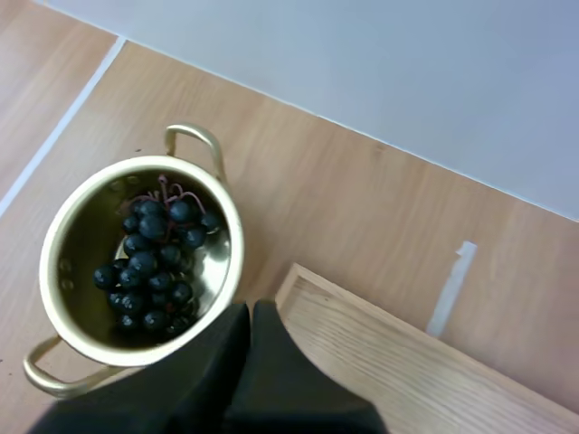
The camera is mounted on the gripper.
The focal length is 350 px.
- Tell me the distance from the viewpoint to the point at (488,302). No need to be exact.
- The camera is 297 mm from the point at (488,302).
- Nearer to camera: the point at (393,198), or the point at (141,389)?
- The closer one is the point at (141,389).
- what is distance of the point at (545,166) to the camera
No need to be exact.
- I'd estimate 264 mm.
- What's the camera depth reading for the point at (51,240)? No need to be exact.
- It's roughly 279 mm from the lens.
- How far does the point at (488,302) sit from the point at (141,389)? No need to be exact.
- I'd say 311 mm.
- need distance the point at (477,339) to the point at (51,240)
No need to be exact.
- Roughly 358 mm in a straight line.
